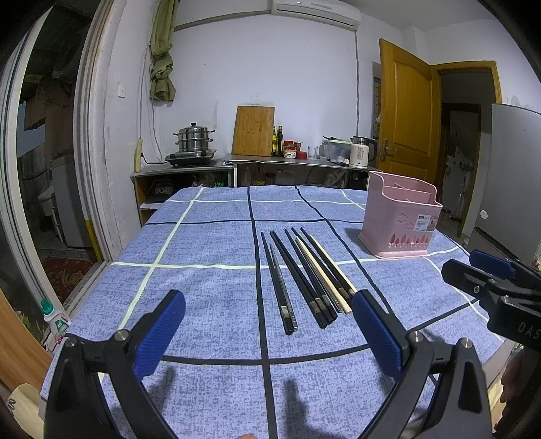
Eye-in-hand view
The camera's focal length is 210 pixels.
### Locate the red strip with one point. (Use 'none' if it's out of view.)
none

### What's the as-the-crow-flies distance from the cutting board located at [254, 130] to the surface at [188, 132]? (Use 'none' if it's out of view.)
~55 centimetres

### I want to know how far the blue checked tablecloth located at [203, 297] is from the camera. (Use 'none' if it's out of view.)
~23 centimetres

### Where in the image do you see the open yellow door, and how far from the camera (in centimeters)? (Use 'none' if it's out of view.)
[406, 111], 135 centimetres

